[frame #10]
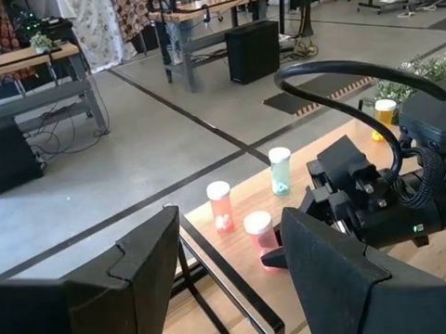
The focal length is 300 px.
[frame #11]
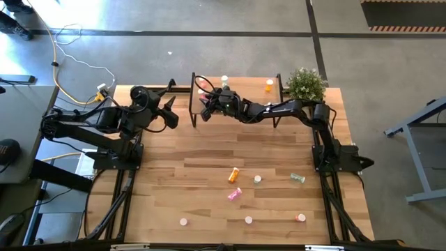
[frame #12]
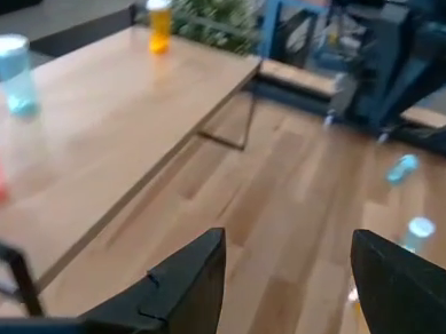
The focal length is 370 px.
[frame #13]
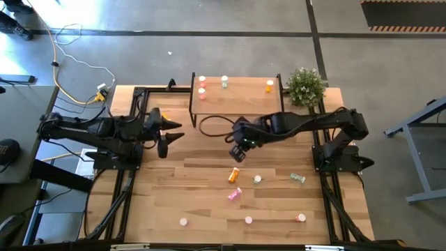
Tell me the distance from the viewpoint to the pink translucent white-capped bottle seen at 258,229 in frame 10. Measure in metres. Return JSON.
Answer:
{"result_m": 0.29}
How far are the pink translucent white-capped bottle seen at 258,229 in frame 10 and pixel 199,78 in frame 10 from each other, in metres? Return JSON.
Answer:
{"result_m": 3.80}
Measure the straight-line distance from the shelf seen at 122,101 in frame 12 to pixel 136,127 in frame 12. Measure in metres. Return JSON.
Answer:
{"result_m": 0.05}
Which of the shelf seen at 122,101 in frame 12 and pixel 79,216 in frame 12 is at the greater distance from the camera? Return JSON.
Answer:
{"result": "shelf seen at 122,101 in frame 12"}
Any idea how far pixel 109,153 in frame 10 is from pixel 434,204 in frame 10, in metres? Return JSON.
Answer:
{"result_m": 2.61}
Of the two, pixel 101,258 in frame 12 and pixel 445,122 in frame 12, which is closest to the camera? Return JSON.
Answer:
{"result": "pixel 101,258 in frame 12"}
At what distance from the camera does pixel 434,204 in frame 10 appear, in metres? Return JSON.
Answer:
{"result_m": 0.24}
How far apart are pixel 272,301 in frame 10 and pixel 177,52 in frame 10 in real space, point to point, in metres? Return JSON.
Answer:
{"result_m": 3.74}
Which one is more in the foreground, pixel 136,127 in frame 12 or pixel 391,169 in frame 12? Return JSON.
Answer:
{"result": "pixel 136,127 in frame 12"}
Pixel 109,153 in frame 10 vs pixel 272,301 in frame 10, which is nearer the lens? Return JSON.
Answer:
{"result": "pixel 272,301 in frame 10"}
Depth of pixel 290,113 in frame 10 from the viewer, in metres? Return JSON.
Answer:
{"result_m": 2.78}
